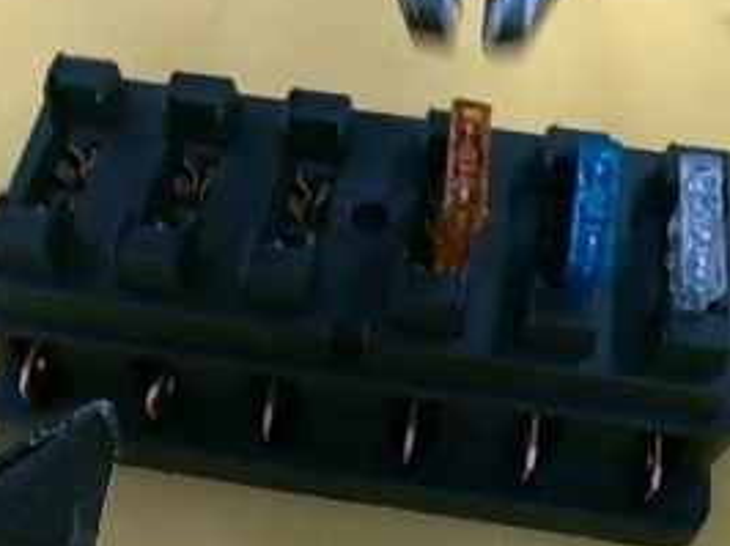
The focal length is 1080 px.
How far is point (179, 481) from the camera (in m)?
0.143
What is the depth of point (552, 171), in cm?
13.4
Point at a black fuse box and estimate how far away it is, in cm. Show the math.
Location: (201, 259)
Endpoints: (348, 499), (404, 119)
Apparent size = sqrt((404 - 348)^2 + (499 - 119)^2) = 384 px
True size ≈ 4.9 cm
Distance = focal length * true size / apparent size = 1080 * 4.9 / 384 = 13.8 cm
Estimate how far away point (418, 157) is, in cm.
13.7
